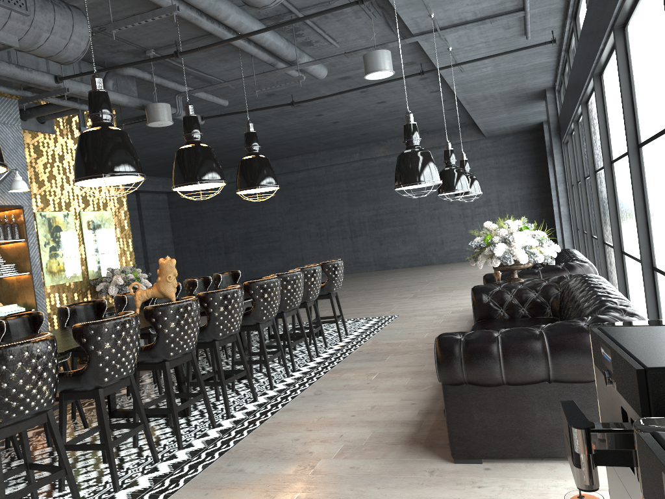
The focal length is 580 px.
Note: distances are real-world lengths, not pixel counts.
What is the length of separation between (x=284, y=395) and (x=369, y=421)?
1.27 meters

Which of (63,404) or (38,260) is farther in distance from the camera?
(38,260)

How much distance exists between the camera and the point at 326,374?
19.8 feet

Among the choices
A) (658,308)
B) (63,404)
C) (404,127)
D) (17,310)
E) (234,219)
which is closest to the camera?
(63,404)

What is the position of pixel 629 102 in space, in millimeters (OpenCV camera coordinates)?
(2114, -1005, 4098)

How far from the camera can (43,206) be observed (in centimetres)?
841

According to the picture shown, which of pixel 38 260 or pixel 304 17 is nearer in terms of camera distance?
pixel 304 17

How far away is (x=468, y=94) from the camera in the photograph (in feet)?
37.0

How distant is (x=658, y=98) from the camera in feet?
11.0

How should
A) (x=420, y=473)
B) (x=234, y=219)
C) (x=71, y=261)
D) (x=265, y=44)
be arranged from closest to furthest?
(x=420, y=473) < (x=265, y=44) < (x=71, y=261) < (x=234, y=219)

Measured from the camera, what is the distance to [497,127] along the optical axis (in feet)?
53.1

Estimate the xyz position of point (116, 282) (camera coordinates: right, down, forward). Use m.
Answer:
(-3.33, 0.61, 8.88)

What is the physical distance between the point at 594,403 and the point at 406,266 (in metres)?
16.2

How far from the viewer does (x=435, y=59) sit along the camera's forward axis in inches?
336

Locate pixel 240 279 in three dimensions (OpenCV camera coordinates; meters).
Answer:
(-3.43, 1.34, 21.48)

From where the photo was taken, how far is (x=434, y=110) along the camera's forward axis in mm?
15137

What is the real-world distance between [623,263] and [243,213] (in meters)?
16.9

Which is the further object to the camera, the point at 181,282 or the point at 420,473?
the point at 181,282

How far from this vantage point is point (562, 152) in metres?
11.6

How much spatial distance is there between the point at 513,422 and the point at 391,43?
5.41 m

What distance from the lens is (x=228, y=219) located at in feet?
70.6

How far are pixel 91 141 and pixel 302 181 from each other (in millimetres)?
15584

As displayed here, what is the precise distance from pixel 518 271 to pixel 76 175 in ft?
15.0
